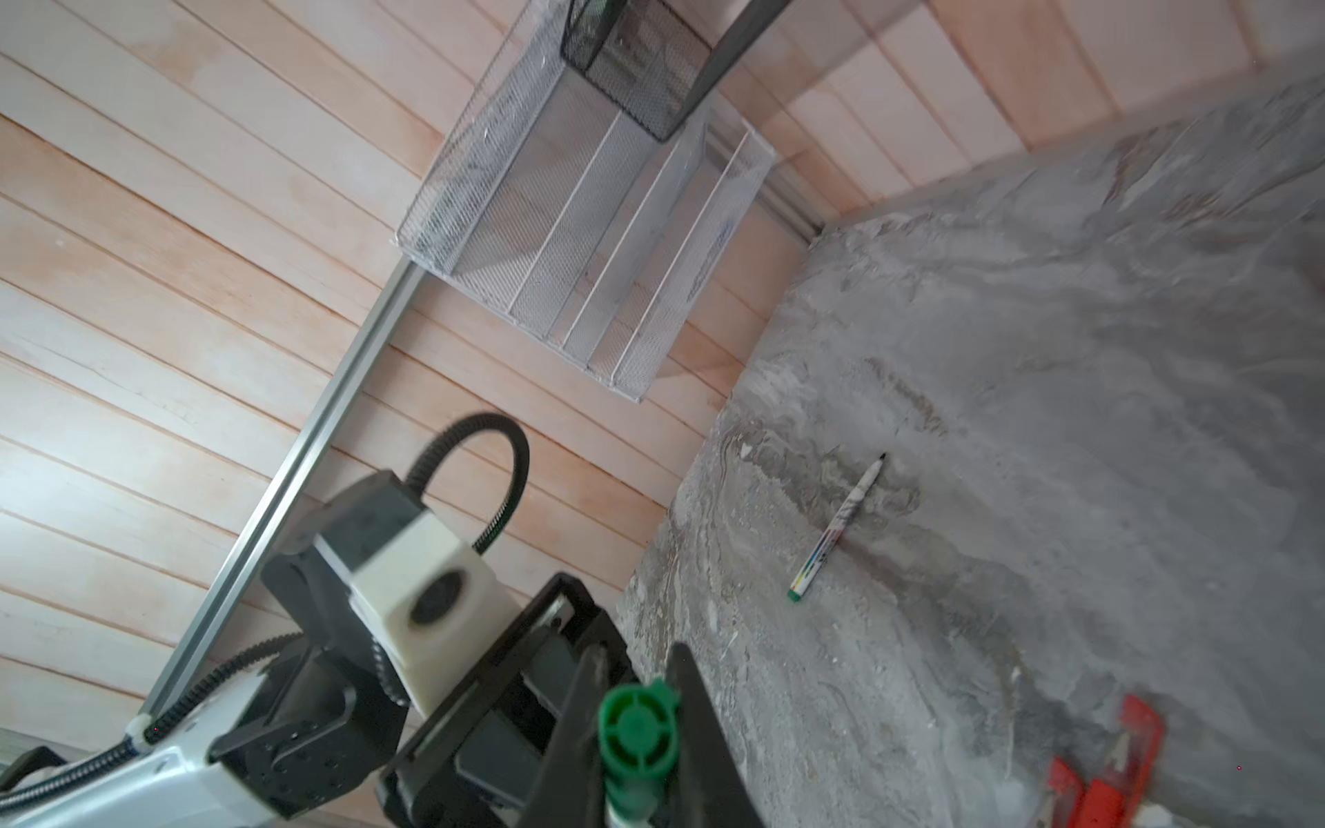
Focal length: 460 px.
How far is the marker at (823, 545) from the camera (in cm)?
36.6
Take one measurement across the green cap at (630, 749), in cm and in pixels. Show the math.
True size ≈ 1.1 cm
Edges: (600, 750), (678, 749)
Size in the image = √((678 − 600)² + (750 − 749)²) = 78 px
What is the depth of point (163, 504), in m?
0.538
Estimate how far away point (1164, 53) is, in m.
0.338
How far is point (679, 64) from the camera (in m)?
0.515
